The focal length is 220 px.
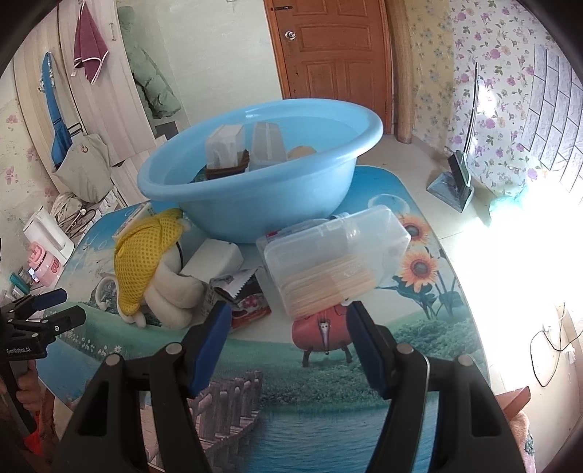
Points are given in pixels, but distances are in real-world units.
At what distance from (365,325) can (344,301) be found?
75mm

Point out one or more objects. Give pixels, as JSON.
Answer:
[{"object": "clear lidded plastic box", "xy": [335, 254]}, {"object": "round blue plastic basin", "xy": [254, 189]}]

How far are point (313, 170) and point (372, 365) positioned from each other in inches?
4.11

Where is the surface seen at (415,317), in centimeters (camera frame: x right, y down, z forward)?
(9.4, 5.4, 14.1)

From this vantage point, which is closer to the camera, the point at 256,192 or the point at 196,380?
the point at 196,380

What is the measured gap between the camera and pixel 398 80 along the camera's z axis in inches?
47.07

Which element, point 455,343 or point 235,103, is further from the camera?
point 235,103

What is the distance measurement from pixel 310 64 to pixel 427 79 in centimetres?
82.4

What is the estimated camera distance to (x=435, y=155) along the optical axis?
49.83 inches

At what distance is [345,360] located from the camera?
13.1 centimetres

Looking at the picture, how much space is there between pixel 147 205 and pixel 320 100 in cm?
26.2

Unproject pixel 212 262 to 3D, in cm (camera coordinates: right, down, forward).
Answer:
(-6.2, 1.4, 17.4)

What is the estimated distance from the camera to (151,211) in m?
0.231

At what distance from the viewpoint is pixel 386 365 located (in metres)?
0.065

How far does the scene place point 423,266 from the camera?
6.69 inches

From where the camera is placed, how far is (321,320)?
155 mm

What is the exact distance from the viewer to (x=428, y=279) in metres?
0.159
